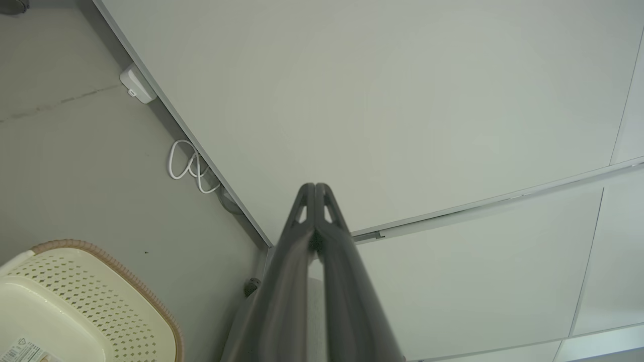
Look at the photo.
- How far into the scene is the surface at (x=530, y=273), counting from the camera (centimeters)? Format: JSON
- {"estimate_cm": 100}
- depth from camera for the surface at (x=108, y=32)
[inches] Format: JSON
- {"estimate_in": 25}
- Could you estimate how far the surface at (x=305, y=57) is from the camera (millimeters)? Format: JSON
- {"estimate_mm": 607}
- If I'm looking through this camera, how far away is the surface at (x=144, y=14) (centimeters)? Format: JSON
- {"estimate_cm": 56}
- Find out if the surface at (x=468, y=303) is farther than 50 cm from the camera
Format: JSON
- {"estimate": true}
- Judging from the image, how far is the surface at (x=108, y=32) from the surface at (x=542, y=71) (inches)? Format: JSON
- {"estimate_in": 45}
